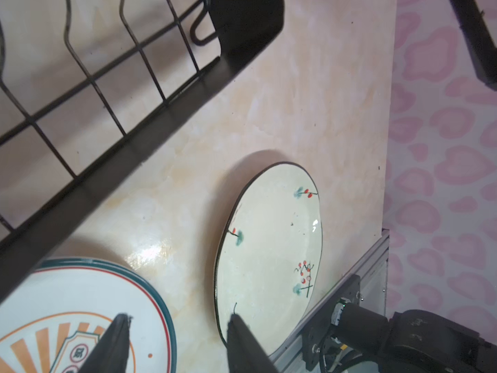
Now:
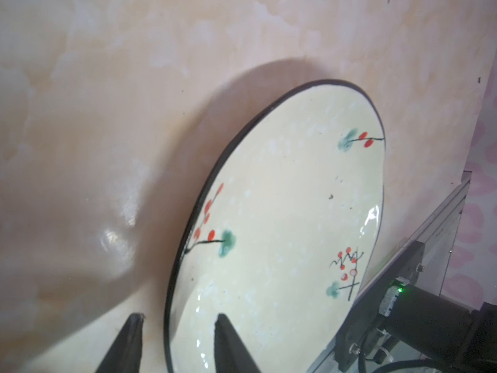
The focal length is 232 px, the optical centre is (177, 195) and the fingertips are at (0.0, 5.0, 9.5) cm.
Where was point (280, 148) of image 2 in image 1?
[265, 192]
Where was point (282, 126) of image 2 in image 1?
[266, 181]
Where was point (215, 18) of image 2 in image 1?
[238, 132]
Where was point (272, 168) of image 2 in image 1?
[262, 202]
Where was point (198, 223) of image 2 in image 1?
[230, 223]
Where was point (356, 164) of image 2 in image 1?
[304, 207]
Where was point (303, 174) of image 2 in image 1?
[276, 208]
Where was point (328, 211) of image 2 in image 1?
[291, 233]
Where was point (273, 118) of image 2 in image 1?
[262, 177]
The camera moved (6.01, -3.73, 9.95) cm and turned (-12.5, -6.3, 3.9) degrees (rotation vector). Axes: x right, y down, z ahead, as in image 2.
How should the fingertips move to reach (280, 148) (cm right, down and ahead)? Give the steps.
Match in image 1: (265, 192)
Lens distortion: small
Without the rotation = (265, 192) rotated by (12.5, 6.3, -3.9) degrees = (297, 131)
Shift in x = 297 - 280 = 17 px
Pixels from centre = 297 - 177 = 120 px
Depth = (focal length * move right - pixels from centre * move ahead) / shift = (232 * 6.01 - 120 * 9.95) / 17 = (1394.32 - 1194) / 17 = 200.32 / 17 = 11.8 cm
Right of the camera: about 5.2 cm
Down from the camera: about -2.2 cm
Offset = (right, down, depth) - fingertips = (5.2, -2.2, 11.8) - (0.0, 5.0, 9.5) = (5.2, -7.2, 2.3) cm
Between the fingers? no
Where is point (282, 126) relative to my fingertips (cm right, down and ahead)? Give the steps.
Match in image 1: (266, 181)
Lens distortion: small
Without the rotation = (266, 181) rotated by (12.5, 6.3, -3.9) degrees = (298, 119)
Shift in x = 298 - 282 = 16 px
Pixels from centre = 298 - 177 = 121 px
Depth = (focal length * move right - pixels from centre * move ahead) / shift = (232 * 6.01 - 121 * 9.95) / 16 = (1394.32 - 1203.95) / 16 = 190.37 / 16 = 11.9 cm
Right of the camera: about 5.4 cm
Down from the camera: about -3.3 cm
Offset = (right, down, depth) - fingertips = (5.4, -3.3, 11.9) - (0.0, 5.0, 9.5) = (5.4, -8.3, 2.4) cm
Between the fingers? no
